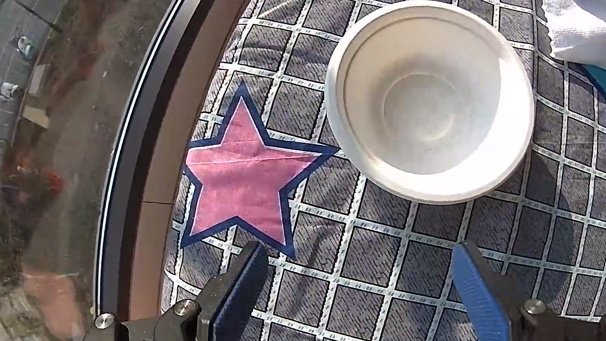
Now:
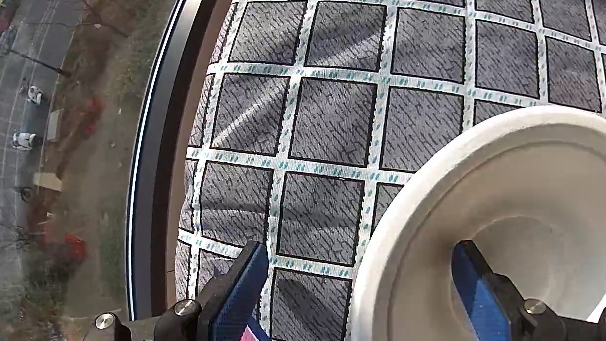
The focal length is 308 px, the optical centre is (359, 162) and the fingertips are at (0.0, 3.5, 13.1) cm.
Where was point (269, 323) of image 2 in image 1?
[267, 116]
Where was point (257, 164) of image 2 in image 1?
[283, 27]
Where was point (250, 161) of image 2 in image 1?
[279, 26]
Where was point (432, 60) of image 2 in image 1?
out of view
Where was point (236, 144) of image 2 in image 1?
[273, 17]
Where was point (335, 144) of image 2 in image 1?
[328, 23]
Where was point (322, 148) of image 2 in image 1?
[321, 24]
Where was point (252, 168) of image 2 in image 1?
[280, 29]
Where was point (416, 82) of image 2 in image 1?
[377, 3]
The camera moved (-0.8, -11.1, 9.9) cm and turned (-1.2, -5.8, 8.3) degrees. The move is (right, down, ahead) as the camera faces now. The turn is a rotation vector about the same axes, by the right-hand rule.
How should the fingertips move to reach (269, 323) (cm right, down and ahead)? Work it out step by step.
Same point in image 1: (267, 116)
Lens distortion: too large to triangulate
Estimated depth ≈ 13.7 cm
Right of the camera ≈ -4.6 cm
Down from the camera ≈ 8.3 cm
Offset = (right, down, depth) − fingertips = (-4.6, 8.3, 13.7) − (0.0, 3.5, 13.1) = (-4.6, 4.8, 0.6) cm
Would closing now pinch that exact spot? no
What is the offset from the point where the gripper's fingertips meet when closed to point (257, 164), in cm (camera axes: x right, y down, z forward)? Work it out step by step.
Same point in image 1: (283, 27)
Lens distortion: too large to triangulate
Estimated depth ≈ 14.5 cm
Right of the camera ≈ -5.0 cm
Down from the camera ≈ 0.1 cm
Offset = (right, down, depth) − fingertips = (-5.0, 0.1, 14.5) − (0.0, 3.5, 13.1) = (-5.0, -3.4, 1.4) cm
Would closing now pinch that exact spot? no
